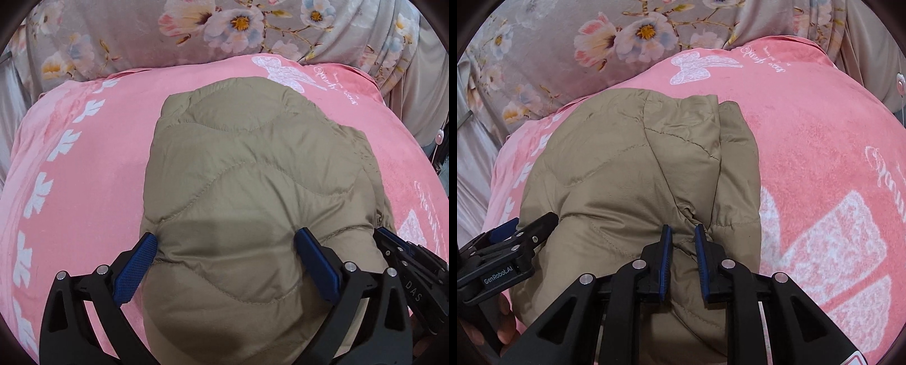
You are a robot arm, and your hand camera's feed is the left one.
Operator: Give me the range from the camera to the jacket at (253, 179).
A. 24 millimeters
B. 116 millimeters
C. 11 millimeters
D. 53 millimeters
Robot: B
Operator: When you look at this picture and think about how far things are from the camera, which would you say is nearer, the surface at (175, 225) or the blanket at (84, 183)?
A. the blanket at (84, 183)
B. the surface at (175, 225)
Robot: B
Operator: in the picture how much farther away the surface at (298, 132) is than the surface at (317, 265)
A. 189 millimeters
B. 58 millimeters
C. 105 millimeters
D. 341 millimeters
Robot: B
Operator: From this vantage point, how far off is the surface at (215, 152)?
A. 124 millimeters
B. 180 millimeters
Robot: A
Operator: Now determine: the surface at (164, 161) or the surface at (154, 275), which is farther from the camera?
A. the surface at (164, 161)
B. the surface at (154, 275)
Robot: A
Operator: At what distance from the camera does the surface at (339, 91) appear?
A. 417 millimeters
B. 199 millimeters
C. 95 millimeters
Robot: A
